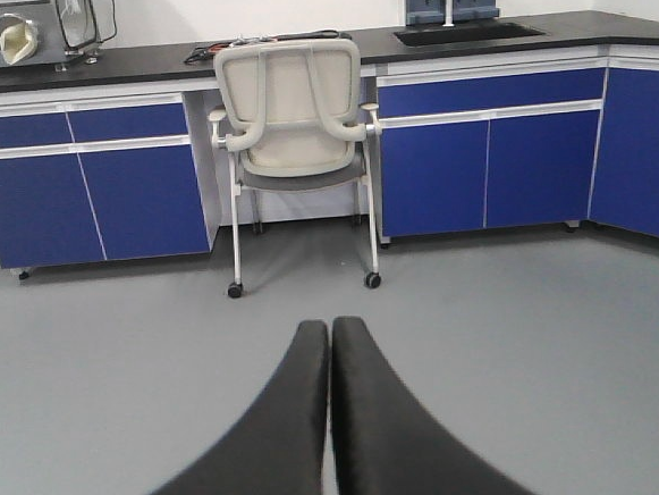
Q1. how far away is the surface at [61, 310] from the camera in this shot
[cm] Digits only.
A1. 197.7

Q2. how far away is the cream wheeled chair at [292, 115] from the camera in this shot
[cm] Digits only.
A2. 170.9

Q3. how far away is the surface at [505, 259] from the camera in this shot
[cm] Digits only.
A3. 207.1

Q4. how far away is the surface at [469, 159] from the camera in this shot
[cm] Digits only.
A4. 200.0

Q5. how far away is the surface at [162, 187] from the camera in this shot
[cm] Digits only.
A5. 199.5

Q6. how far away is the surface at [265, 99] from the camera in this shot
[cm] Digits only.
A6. 166.5

